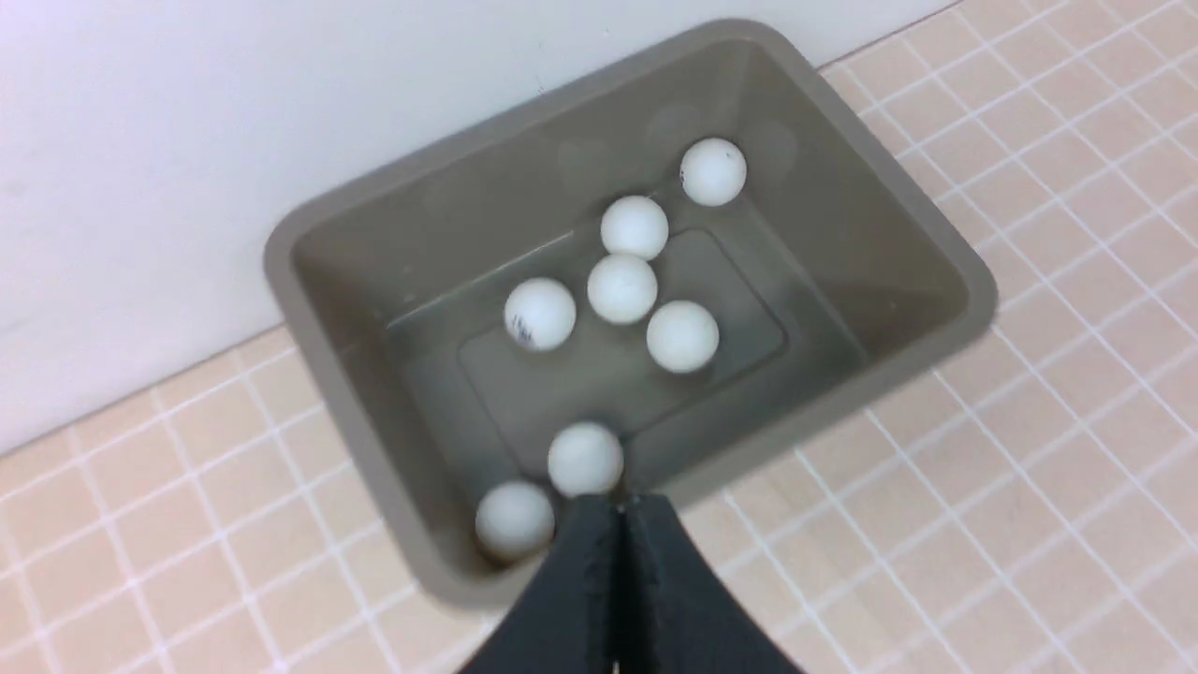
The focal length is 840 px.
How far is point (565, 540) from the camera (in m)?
0.100
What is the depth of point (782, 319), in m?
0.510
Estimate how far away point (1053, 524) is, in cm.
45.6
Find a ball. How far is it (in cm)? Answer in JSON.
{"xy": [713, 174], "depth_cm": 49.6}
